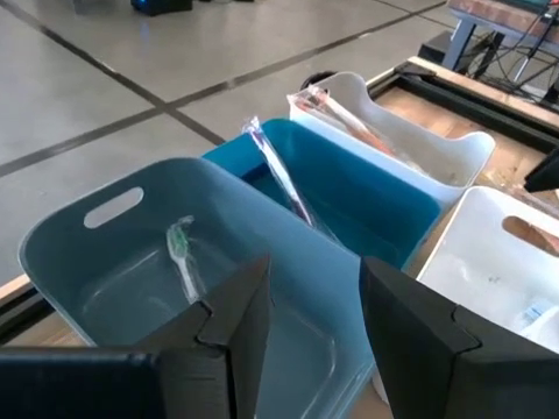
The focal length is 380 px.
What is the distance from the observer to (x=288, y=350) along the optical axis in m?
0.270

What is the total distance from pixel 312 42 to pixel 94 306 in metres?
3.376

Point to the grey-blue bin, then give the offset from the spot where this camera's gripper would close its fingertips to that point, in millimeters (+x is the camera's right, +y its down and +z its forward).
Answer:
(93, 251), offset (-142, 10, 156)

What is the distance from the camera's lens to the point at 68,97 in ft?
6.751

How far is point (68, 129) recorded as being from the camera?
72.79 inches

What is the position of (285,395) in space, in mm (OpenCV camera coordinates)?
(4, 123, 248)

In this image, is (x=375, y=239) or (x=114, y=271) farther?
(x=375, y=239)

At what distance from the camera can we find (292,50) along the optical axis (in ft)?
9.970

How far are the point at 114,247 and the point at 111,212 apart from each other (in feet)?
0.091

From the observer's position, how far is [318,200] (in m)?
0.404

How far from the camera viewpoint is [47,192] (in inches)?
59.95

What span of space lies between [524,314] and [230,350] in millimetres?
350

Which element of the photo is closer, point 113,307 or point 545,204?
point 113,307

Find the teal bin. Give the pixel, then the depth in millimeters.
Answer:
[374,191], 360 millimeters

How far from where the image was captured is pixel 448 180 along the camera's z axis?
17.25 inches

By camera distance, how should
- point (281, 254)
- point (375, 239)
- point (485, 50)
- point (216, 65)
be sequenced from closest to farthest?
point (281, 254) < point (375, 239) < point (485, 50) < point (216, 65)

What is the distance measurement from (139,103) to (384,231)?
207.2 centimetres

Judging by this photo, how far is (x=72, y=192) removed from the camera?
1543 mm

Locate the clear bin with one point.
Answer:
[418, 133]

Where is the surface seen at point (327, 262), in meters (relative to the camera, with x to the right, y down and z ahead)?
(0.033, 0.036, 0.258)

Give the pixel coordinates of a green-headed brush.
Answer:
(184,258)
